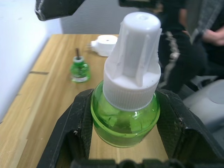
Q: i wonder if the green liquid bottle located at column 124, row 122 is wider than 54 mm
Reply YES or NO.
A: NO.
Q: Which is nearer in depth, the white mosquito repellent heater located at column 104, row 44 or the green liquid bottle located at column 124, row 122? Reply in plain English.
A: In the comparison between the white mosquito repellent heater located at column 104, row 44 and the green liquid bottle located at column 124, row 122, the closer to the camera is the green liquid bottle.
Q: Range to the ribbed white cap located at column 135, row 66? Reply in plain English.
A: Measured from the camera, the ribbed white cap located at column 135, row 66 is 56 mm away.
